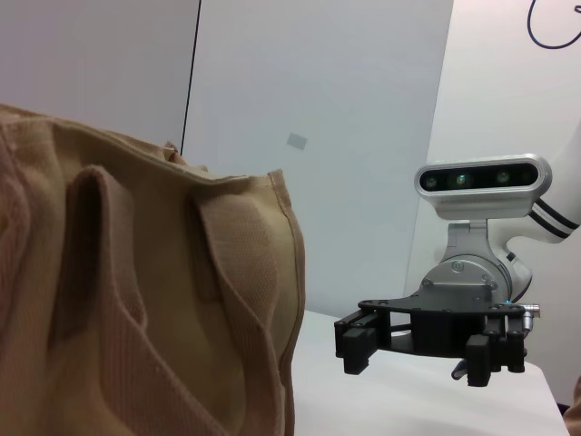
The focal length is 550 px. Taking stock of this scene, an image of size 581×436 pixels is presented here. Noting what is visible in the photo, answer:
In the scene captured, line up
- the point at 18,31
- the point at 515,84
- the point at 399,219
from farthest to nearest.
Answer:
1. the point at 515,84
2. the point at 399,219
3. the point at 18,31

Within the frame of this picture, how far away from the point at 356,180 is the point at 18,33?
0.522m

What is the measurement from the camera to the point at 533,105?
81.95 inches

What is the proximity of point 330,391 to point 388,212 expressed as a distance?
39.6cm

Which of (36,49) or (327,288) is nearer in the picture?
(36,49)

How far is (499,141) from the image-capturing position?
2.120 meters

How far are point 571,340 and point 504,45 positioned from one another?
1.266 m

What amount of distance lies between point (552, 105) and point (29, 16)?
6.357ft

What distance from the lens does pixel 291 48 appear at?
0.917m

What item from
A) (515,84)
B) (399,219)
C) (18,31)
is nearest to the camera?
(18,31)

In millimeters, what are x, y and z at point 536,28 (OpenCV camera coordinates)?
(904, -691, 2008)

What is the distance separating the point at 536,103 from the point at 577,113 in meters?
0.148

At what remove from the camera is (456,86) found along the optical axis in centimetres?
215.0

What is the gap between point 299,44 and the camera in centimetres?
91.3

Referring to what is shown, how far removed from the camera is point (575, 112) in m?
2.046

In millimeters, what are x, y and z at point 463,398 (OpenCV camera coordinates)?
(192, 192, 600)

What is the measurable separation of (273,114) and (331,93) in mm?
105

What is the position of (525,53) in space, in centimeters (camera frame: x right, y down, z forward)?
(89.6, -62.4, 208.0)

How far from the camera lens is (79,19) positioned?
0.691 metres

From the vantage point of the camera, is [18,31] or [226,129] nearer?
[18,31]

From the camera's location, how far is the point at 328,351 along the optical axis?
70.9 centimetres

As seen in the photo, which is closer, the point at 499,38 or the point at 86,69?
the point at 86,69

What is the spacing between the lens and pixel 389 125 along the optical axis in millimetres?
881
